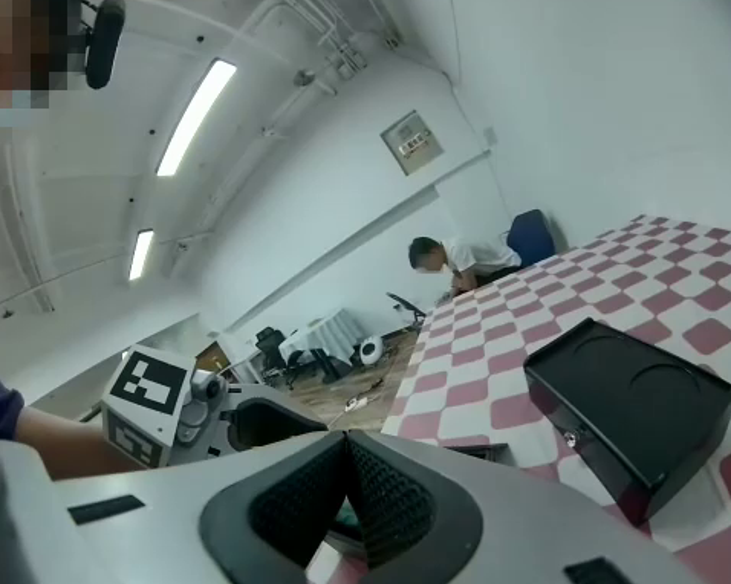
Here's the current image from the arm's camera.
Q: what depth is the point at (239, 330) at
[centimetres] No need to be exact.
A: 433 cm
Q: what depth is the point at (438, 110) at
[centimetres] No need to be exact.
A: 203 cm
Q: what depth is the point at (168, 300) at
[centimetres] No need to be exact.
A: 385 cm
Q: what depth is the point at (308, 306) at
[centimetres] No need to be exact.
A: 348 cm
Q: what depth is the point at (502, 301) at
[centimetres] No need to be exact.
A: 68 cm
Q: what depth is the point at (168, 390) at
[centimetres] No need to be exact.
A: 13 cm
